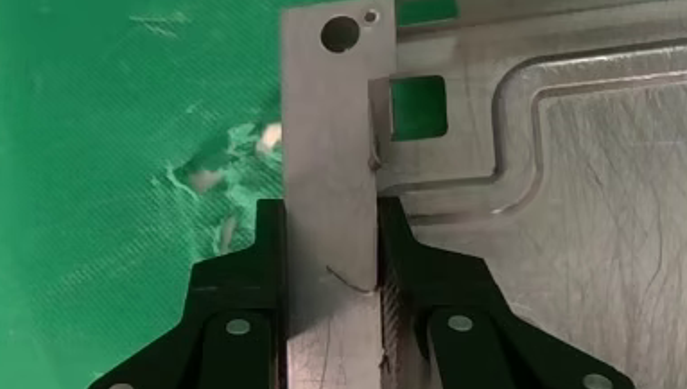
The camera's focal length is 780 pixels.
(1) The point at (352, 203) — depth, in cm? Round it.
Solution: 16 cm
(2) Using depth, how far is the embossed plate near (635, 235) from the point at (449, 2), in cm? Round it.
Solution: 7 cm
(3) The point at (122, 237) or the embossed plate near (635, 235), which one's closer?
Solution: The embossed plate near (635, 235)
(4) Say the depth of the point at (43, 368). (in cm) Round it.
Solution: 23 cm
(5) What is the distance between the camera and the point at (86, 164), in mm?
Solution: 236 mm
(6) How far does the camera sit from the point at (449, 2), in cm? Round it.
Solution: 20 cm
